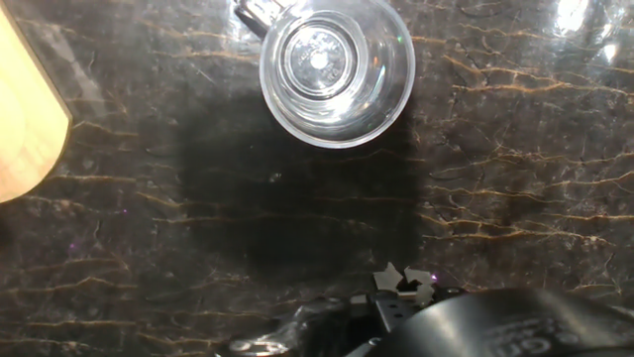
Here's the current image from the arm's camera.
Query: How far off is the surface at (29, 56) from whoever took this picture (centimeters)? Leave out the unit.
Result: 35.5
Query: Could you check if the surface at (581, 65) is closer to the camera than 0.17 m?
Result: No.
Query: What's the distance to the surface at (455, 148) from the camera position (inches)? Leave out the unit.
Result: 16.6
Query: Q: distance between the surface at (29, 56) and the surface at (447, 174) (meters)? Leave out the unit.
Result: 0.370
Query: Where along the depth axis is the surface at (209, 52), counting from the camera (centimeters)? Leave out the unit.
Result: 37.3
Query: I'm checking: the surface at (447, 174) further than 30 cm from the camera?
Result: Yes.
